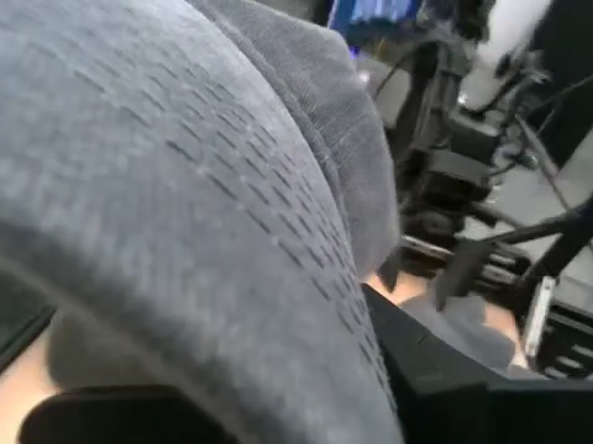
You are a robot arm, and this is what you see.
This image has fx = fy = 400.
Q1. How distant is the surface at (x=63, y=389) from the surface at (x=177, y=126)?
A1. Straight line: 50.0 cm.

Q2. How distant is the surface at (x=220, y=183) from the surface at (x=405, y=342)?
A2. Straight line: 4.2 cm.

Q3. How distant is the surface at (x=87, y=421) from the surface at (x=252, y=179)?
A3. Straight line: 4.3 cm.

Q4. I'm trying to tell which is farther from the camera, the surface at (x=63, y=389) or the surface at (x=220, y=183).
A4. The surface at (x=63, y=389), by depth.

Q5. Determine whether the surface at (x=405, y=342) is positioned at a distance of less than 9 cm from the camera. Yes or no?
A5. yes

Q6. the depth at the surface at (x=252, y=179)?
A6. Estimated at 6.8 cm.

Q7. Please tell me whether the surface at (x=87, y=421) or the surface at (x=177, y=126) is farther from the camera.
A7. The surface at (x=177, y=126) is more distant.

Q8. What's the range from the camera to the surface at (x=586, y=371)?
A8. About 83.7 cm from the camera.

